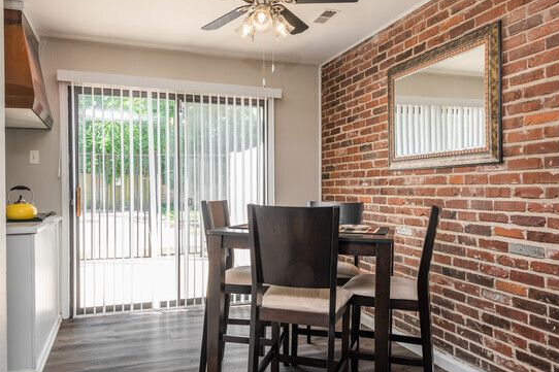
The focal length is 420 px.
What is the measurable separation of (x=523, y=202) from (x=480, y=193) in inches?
12.4

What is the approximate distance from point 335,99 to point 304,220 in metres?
2.69

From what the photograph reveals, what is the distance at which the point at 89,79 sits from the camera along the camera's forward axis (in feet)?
12.4

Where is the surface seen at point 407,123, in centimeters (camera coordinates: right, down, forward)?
(98, -48, 324)

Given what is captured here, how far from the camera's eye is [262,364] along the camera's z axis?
6.89 feet

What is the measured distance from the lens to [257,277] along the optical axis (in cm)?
204

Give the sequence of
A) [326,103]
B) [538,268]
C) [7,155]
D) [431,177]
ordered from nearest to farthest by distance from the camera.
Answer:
[538,268]
[431,177]
[7,155]
[326,103]

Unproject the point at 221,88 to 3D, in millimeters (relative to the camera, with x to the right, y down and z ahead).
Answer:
(-577, -970, 4199)

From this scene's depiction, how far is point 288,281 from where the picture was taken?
6.49ft

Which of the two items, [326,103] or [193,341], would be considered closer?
[193,341]

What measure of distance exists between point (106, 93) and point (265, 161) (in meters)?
1.65

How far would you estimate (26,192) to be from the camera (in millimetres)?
3651

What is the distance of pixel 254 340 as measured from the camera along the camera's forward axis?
2.04m

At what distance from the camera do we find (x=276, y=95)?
174 inches

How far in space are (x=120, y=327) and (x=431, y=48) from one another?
3.27 meters

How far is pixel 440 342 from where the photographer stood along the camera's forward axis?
2855 mm

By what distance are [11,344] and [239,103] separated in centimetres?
283

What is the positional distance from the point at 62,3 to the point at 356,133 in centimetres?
260

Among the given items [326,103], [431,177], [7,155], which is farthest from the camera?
[326,103]

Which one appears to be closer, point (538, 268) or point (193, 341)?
point (538, 268)

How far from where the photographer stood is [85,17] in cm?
334

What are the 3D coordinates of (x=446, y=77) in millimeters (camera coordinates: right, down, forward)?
(1122, -729, 2864)

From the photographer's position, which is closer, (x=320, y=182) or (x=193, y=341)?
(x=193, y=341)
